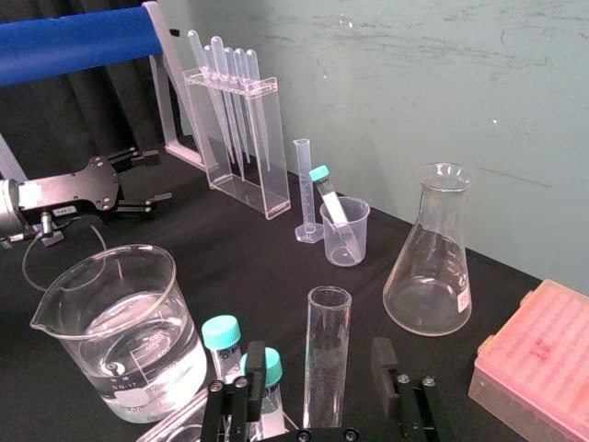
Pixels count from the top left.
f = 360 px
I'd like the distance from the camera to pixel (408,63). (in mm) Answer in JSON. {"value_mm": 688}
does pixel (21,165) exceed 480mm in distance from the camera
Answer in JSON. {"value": true}
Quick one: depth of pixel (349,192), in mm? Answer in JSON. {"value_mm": 987}
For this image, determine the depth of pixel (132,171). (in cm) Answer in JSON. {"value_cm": 72.6}
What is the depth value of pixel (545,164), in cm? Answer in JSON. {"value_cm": 58.2}
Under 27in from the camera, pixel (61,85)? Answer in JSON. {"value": false}
